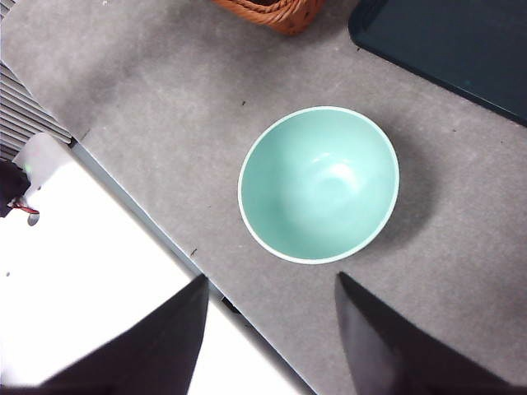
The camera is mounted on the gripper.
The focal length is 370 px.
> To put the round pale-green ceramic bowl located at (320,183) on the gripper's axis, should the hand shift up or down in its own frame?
Down.
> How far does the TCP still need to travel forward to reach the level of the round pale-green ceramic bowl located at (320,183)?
20.1 centimetres.
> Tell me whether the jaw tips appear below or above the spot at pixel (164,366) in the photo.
Above.
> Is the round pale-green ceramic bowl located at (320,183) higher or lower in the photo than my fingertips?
Higher.
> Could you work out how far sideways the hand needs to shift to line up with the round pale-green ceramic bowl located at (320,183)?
Right by 4.4 centimetres.
